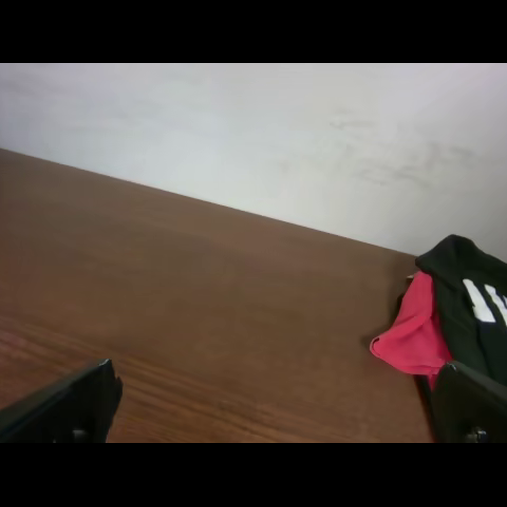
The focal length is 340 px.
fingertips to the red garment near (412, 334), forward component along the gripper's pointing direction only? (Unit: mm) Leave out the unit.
240

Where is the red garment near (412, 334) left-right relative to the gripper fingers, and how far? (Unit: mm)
152 to the right

